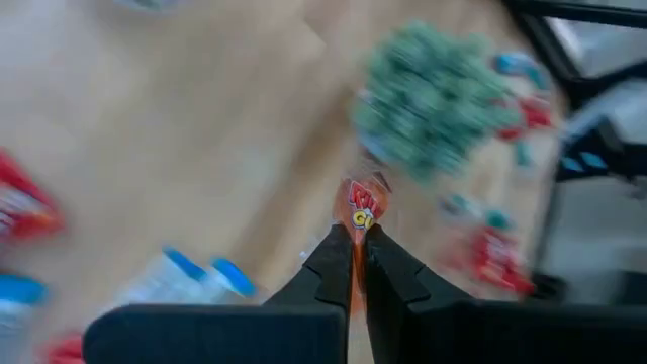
> Which one is deeper in the image, the spot at [590, 114] or the spot at [403, 86]? Answer in a sentence.
The spot at [590, 114] is farther.
> Which one is deeper in the image, the spot at [194, 41] or the spot at [69, 150]? Answer in a sentence.
The spot at [194, 41] is farther.
> Which one is deeper in the image, the spot at [381, 56] or the spot at [69, 253]? Answer in a sentence.
The spot at [381, 56] is farther.
> What depth would a depth sensor at the camera report for the spot at [102, 53]? Answer in a sentence.
That's 0.25 meters.
